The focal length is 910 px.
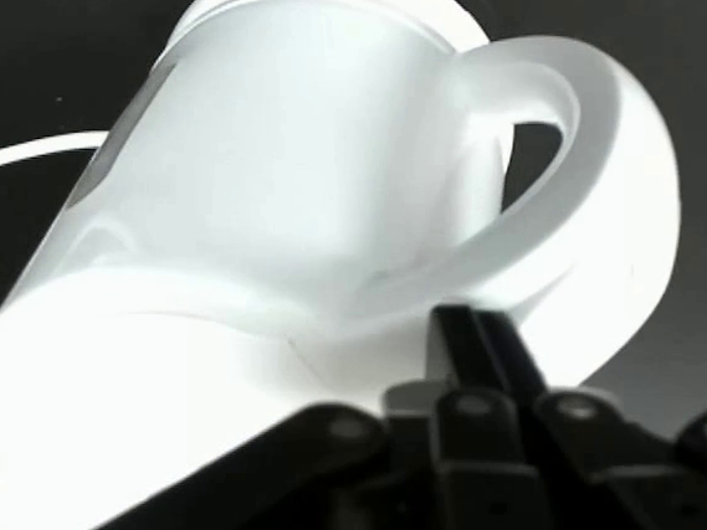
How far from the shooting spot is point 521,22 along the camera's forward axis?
12.57 inches

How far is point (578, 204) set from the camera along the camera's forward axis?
0.583 feet

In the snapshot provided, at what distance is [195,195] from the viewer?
7.88 inches

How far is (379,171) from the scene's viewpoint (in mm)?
223

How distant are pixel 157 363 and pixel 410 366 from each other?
0.053 m

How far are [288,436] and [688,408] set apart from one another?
33.9cm

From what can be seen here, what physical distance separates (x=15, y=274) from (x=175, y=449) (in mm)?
268

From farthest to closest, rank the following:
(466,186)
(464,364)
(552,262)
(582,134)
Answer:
1. (466,186)
2. (582,134)
3. (552,262)
4. (464,364)

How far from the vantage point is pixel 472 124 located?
26.6 centimetres

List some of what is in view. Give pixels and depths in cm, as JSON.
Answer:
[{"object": "handle", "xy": [616, 190], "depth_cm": 18.4}]

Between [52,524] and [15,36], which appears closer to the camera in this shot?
[52,524]

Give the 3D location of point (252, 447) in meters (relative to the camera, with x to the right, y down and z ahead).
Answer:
(-0.013, 0.023, 0.116)

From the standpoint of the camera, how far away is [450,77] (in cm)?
27.2

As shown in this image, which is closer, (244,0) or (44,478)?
(44,478)

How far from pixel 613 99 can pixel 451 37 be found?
0.379 feet

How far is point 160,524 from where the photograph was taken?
0.100 metres

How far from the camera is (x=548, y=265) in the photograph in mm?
172

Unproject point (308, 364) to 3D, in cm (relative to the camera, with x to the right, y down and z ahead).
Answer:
(-0.9, 2.0, 18.1)
